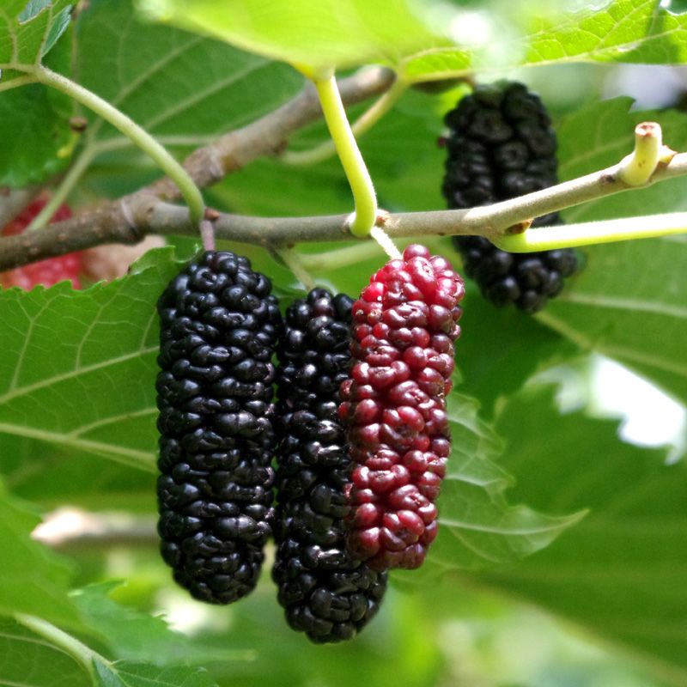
- For a two-finger grasp, how wide is the mulberry at (215, 423) in cm? A rough figure will do. Digits only.
= 1
- What would a ruler say the ripe black mulberry at (316, 477) is, lengthwise in cm? A rough figure will do. Digits only.
= 3
- From where this photo was taken, how far away is the ripe black mulberry at (316, 477) in cm? A rough figure will do. Digits only.
= 16
